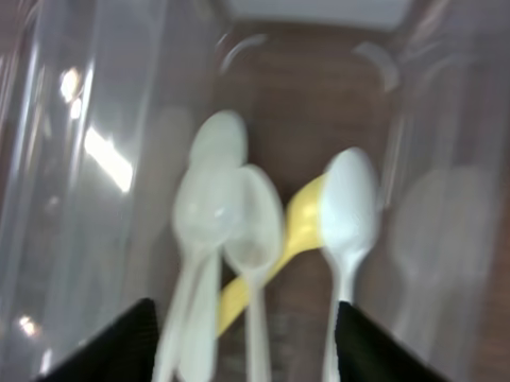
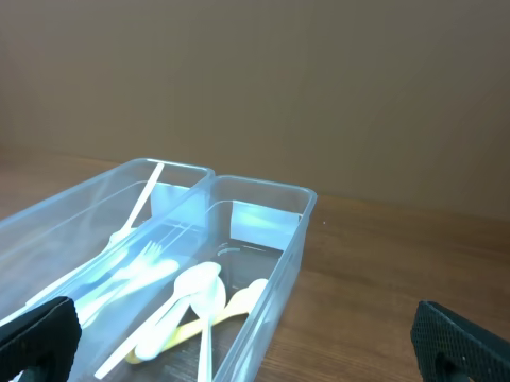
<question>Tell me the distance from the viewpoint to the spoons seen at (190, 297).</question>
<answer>~34.9 cm</answer>
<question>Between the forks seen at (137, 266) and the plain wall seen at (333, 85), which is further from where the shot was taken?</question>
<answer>the plain wall</answer>
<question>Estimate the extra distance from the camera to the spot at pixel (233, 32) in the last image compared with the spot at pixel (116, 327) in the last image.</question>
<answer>~23.4 cm</answer>
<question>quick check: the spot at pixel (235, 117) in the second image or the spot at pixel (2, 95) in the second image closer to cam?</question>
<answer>the spot at pixel (235, 117) in the second image</answer>
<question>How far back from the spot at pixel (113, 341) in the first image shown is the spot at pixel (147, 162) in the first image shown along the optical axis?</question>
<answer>~15.4 cm</answer>
